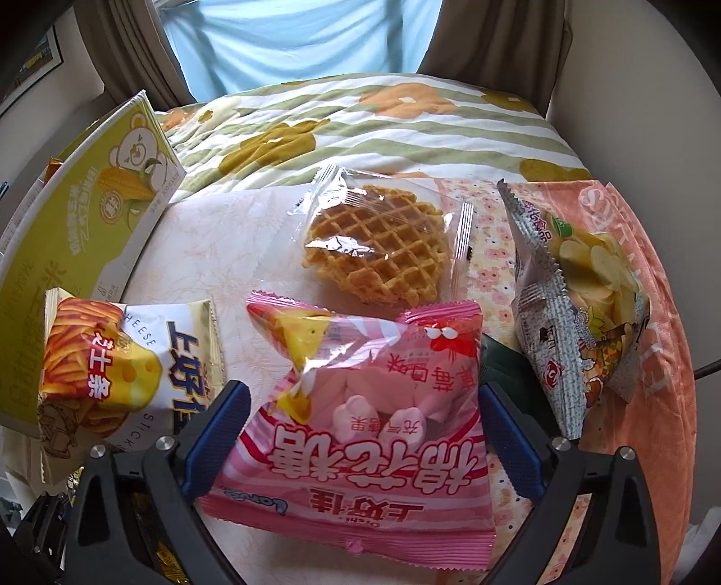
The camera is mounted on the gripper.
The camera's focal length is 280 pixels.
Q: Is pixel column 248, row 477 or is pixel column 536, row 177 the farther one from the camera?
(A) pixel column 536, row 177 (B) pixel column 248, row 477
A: (A) pixel column 536, row 177
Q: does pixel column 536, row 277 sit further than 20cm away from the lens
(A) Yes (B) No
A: (B) No
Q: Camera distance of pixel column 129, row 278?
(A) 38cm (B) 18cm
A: (B) 18cm
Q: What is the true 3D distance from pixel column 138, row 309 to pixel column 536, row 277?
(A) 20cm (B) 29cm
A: (A) 20cm
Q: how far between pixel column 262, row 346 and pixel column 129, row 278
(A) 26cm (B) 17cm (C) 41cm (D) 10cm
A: (B) 17cm
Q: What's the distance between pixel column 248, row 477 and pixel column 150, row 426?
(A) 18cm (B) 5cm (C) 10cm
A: (B) 5cm
